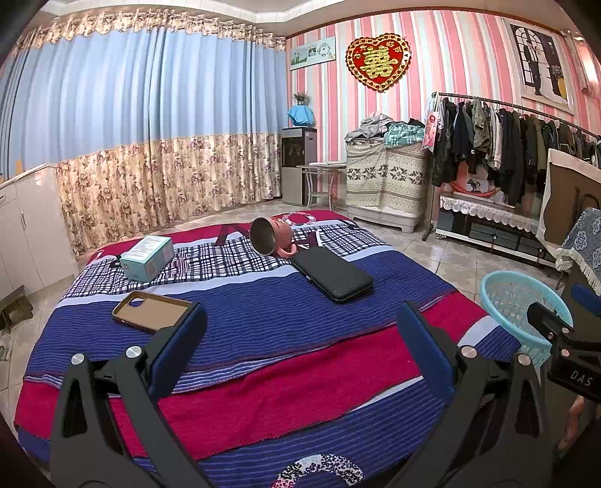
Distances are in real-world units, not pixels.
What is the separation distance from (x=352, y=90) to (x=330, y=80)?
0.36 m

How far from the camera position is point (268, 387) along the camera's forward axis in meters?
0.19

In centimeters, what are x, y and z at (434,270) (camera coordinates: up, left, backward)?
(-20.9, -90.0, -136.8)

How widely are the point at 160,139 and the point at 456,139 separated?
2.69 meters

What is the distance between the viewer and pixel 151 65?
148.6 cm

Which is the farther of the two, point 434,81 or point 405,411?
point 434,81

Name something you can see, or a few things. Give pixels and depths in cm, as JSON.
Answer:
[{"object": "black wallet-like case", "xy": [331, 274], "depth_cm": 37.4}, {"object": "striped blue-and-red bed cover", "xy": [262, 322], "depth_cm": 28.8}, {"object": "brown phone case", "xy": [151, 310], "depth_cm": 29.2}, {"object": "small pale-teal cardboard box", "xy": [147, 257], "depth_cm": 35.8}, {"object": "tipped pink mug", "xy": [271, 239], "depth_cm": 45.5}]

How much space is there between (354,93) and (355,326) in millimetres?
2817

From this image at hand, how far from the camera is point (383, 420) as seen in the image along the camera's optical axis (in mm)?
153

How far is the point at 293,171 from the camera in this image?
9.494 feet

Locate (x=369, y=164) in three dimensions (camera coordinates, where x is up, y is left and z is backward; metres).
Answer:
(0.703, -0.647, -2.039)

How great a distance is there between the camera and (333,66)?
233.3 centimetres

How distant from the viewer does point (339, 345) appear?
24.4 centimetres

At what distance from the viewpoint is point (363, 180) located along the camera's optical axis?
83.61 inches

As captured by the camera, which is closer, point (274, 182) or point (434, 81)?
point (434, 81)

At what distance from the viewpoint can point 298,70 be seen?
8.725 feet

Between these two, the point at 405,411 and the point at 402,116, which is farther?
the point at 402,116

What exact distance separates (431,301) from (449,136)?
1.75m
